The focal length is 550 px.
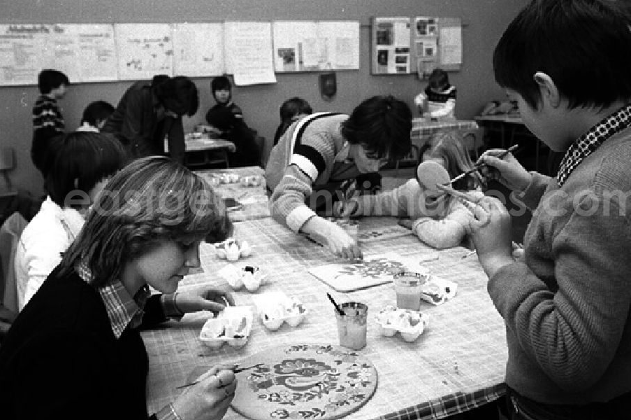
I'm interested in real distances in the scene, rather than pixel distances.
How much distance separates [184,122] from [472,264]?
531cm

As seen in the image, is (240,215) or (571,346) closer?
(571,346)

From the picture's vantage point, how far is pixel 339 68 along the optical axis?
24.8ft

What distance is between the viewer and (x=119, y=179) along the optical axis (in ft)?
4.25

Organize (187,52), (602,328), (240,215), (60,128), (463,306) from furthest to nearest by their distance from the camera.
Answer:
(187,52)
(60,128)
(240,215)
(463,306)
(602,328)

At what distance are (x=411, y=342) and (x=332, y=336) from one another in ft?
0.78

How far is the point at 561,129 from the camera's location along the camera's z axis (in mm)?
1065

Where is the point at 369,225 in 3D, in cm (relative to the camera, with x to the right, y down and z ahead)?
(28, 8, 283)

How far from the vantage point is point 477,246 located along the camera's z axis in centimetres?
125

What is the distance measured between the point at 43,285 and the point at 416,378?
929mm

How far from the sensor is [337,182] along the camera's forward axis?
2820 millimetres

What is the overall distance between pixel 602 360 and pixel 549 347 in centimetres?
9

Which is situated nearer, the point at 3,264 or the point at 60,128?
the point at 3,264

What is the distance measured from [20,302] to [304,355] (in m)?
1.24

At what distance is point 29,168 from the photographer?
629 cm

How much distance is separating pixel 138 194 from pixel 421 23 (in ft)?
24.5

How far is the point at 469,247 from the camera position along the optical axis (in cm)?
244

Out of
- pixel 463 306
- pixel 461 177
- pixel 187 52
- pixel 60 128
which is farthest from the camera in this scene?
pixel 187 52

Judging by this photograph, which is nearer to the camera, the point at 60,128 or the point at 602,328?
the point at 602,328

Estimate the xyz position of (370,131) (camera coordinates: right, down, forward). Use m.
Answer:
(0.24, -0.34, 2.39)

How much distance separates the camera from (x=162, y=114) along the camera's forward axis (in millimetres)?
4605

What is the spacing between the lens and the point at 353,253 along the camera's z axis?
2238mm

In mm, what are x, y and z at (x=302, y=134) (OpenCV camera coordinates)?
(-59, -354, 2619)
